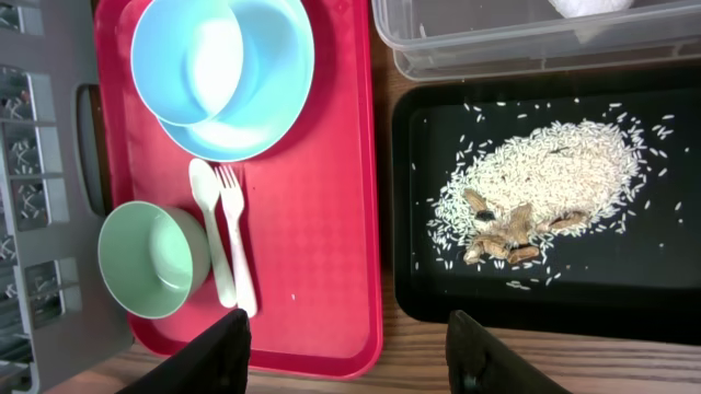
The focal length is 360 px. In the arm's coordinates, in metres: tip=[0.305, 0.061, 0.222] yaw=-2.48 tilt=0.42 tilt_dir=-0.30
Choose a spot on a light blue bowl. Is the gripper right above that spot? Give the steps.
Light blue bowl: at (230, 138)
Where the gripper would land: (412, 214)
Error right in the picture ~ -0.181 m
Error up in the picture ~ 0.069 m
Picture right, in the arm's axes = (cos(yaw), sin(yaw)) = (cos(-2.48), sin(-2.48)) = (-0.789, -0.614)
Picture up, in the arm's axes = (-sin(yaw), cos(yaw)) = (0.614, -0.789)
Move = error right * picture right + error up * picture up = -0.181 * (-0.789, -0.614) + 0.069 * (0.614, -0.789) = (0.185, 0.057) m
Goal = tip + move = (0.305, 0.061) + (0.185, 0.057) = (0.490, 0.118) m
Length of the move = sqrt(0.185**2 + 0.057**2) = 0.194 m
Lined up (within 0.02 m)? 0.194 >= 0.02, so no
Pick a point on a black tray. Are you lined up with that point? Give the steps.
Black tray: at (624, 294)
Where the gripper would land: (412, 214)
Error right in the picture ~ 0.167 m
Error up in the picture ~ -0.057 m
Picture right, in the arm's axes = (cos(yaw), sin(yaw)) = (cos(-2.48), sin(-2.48)) = (-0.789, -0.614)
Picture up, in the arm's axes = (-sin(yaw), cos(yaw)) = (0.614, -0.789)
Move = error right * picture right + error up * picture up = 0.167 * (-0.789, -0.614) + (-0.057) * (0.614, -0.789) = (-0.167, -0.058) m
Goal = tip + move = (0.305, 0.061) + (-0.167, -0.058) = (0.138, 0.003) m
Length of the move = sqrt((-0.167)**2 + (-0.058)**2) = 0.177 m
Lined up (within 0.02 m)? 0.177 >= 0.02, so no
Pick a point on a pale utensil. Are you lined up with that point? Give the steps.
Pale utensil: at (232, 195)
Where the gripper would land: (412, 214)
Error right in the picture ~ -0.180 m
Error up in the picture ~ 0.012 m
Picture right, in the arm's axes = (cos(yaw), sin(yaw)) = (cos(-2.48), sin(-2.48)) = (-0.789, -0.614)
Picture up, in the arm's axes = (-sin(yaw), cos(yaw)) = (0.614, -0.789)
Move = error right * picture right + error up * picture up = -0.180 * (-0.789, -0.614) + 0.012 * (0.614, -0.789) = (0.149, 0.101) m
Goal = tip + move = (0.305, 0.061) + (0.149, 0.101) = (0.454, 0.162) m
Length of the move = sqrt(0.149**2 + 0.101**2) = 0.180 m
Lined up (within 0.02 m)? 0.180 >= 0.02, so no
